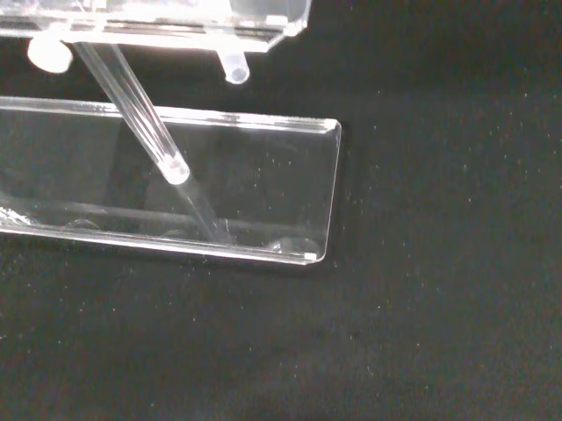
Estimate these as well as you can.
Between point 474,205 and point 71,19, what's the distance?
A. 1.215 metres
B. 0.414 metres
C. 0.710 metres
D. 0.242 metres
D. 0.242 metres
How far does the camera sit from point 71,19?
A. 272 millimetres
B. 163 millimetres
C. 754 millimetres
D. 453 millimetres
B. 163 millimetres
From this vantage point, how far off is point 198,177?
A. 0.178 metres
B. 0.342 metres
B. 0.342 metres
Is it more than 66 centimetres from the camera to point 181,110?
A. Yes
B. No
B. No
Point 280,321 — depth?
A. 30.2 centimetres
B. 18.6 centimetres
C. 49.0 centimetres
A. 30.2 centimetres
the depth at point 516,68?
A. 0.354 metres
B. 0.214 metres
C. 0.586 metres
A. 0.354 metres
